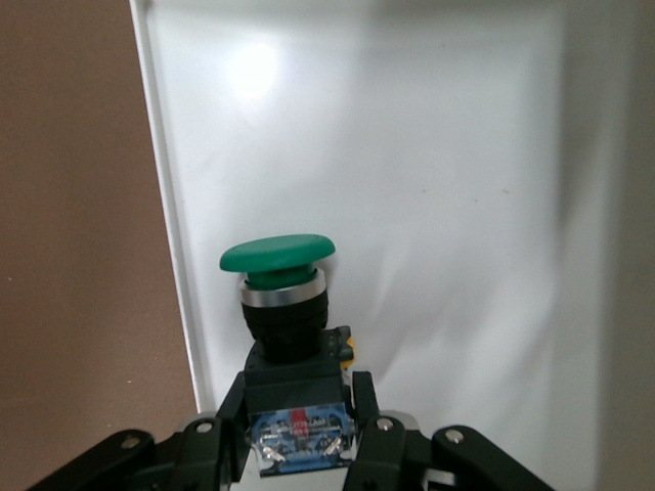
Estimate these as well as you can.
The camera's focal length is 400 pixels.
- In three-dimensional space, how far apart are the point at (125, 86) and the point at (158, 474), in centimeters? A rough figure will do. Leave out the unit.
= 20
- Depth of the point at (223, 153) from the viewer, in centimeters? A rough figure will do. Leave out the unit.
= 20
- What is the distance between the camera and the point at (427, 423), in centimeters? A rough figure will do. Leave out the unit.
= 23
- the depth at the point at (184, 402), in centimeters? A rough figure will do. Leave out the unit.
= 26
